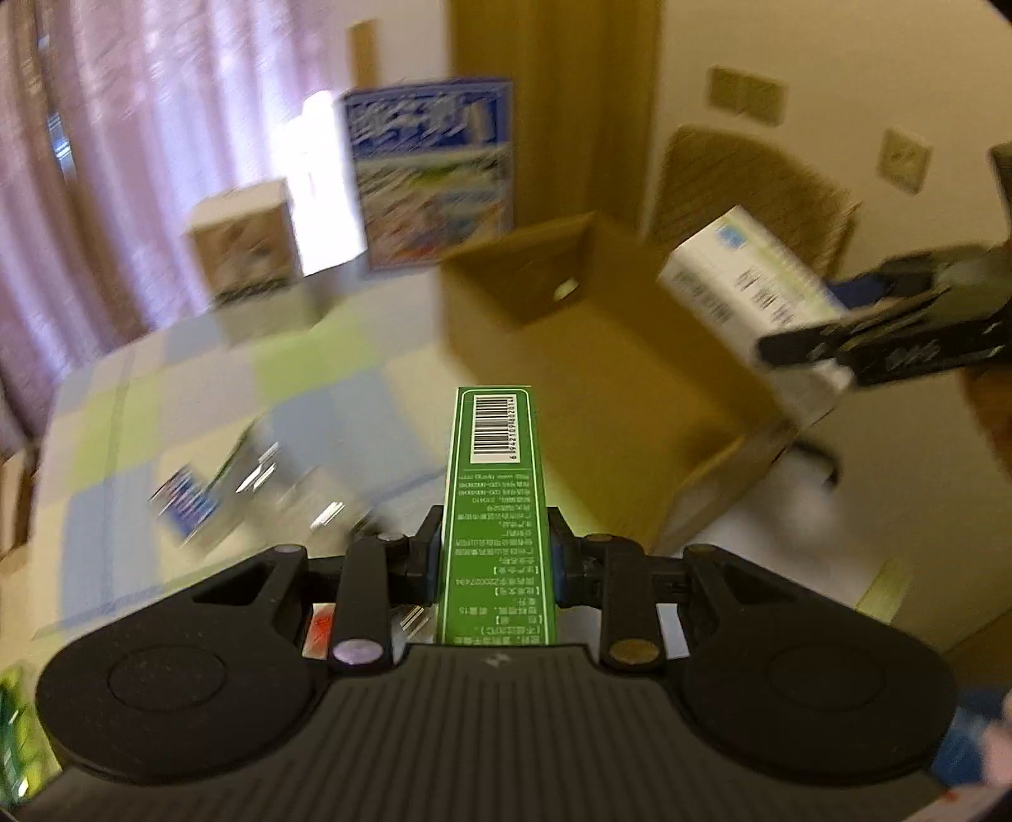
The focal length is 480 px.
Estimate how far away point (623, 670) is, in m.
0.059
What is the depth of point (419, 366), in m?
0.535
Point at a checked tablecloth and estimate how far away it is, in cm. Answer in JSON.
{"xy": [189, 392], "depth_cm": 50.2}
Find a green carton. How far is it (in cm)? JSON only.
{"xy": [492, 506], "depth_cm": 13.2}
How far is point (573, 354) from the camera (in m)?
0.549
